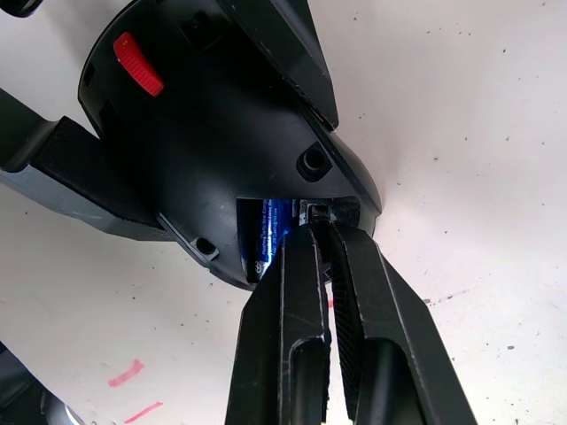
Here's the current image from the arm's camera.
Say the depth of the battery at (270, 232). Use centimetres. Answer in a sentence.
From the lens, the battery at (270, 232) is about 10.6 centimetres away.

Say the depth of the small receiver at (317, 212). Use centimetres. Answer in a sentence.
From the lens, the small receiver at (317, 212) is about 10.3 centimetres away.

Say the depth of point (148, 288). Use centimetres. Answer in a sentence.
From the lens, point (148, 288) is about 14.0 centimetres away.

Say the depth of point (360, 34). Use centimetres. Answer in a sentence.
From the lens, point (360, 34) is about 10.3 centimetres away.

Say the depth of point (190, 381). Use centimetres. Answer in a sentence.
From the lens, point (190, 381) is about 15.5 centimetres away.

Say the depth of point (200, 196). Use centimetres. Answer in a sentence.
From the lens, point (200, 196) is about 9.7 centimetres away.

